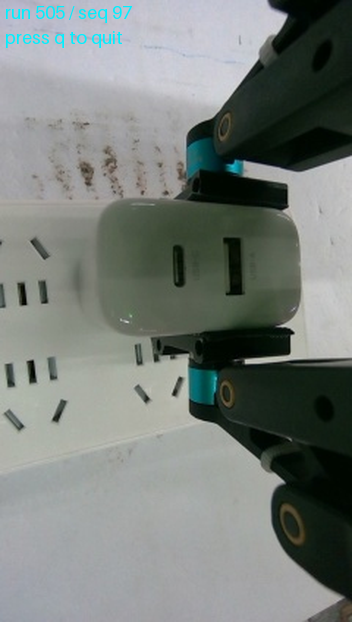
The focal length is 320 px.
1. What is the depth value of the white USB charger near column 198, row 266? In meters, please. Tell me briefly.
The depth is 0.077 m.
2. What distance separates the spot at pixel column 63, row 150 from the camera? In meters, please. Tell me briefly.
0.134 m, roughly.
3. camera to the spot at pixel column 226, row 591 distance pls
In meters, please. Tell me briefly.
0.156 m or so.
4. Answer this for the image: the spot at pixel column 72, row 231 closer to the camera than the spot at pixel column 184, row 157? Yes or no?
Yes
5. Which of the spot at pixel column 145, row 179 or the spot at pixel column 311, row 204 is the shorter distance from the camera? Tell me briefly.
The spot at pixel column 145, row 179 is closer to the camera.
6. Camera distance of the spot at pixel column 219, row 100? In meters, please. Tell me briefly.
Looks like 0.161 m.
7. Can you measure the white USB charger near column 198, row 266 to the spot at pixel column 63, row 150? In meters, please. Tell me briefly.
0.097 m
